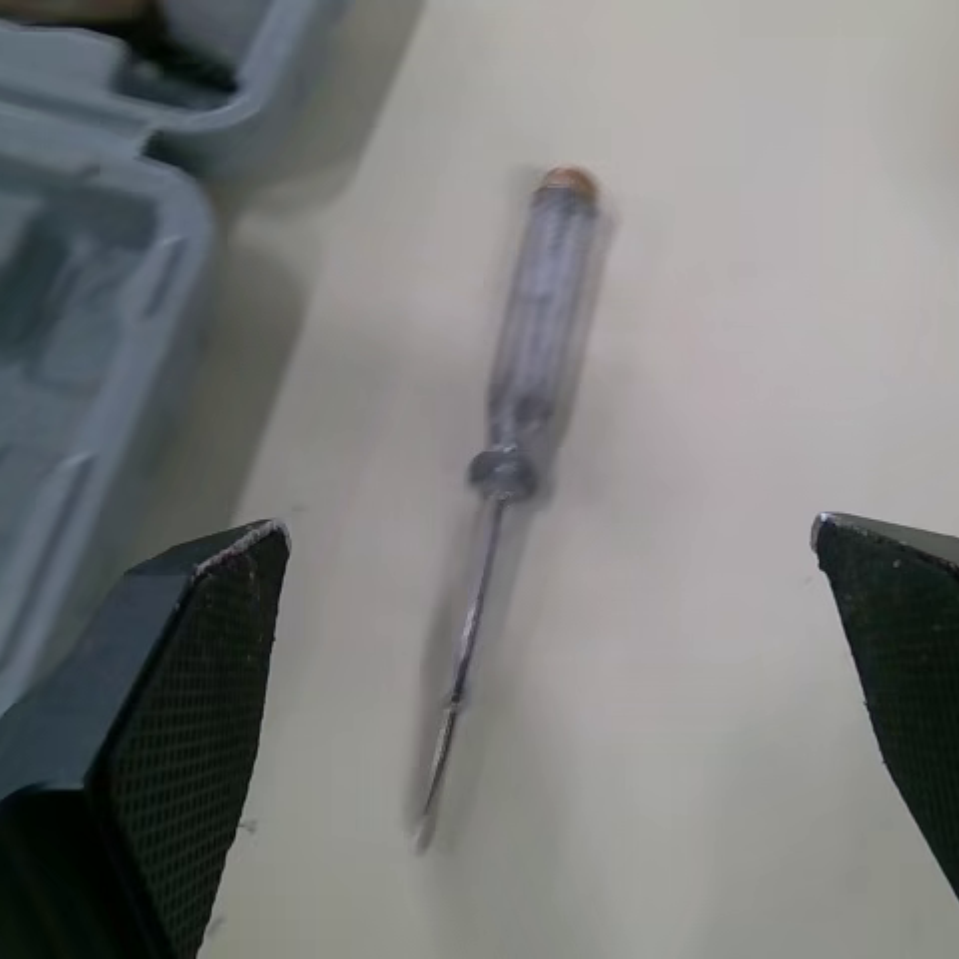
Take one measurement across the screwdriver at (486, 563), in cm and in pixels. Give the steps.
Physical size ≈ 13.5 cm
Opposite edges: (420, 850), (577, 170)
Apparent size = √((577 - 420)² + (850 - 170)²) = 698 px
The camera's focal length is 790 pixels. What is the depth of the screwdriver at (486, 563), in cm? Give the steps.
Distance from the camera = focal length × physical size / apparent size = 790 × 13.5 / 698 = 15.3 cm
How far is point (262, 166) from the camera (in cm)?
16.0
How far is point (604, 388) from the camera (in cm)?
15.6
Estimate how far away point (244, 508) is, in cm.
14.1
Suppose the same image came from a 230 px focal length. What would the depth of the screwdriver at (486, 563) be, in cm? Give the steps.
Distance from the camera = focal length × physical size / apparent size = 230 × 13.5 / 698 = 4.4 cm
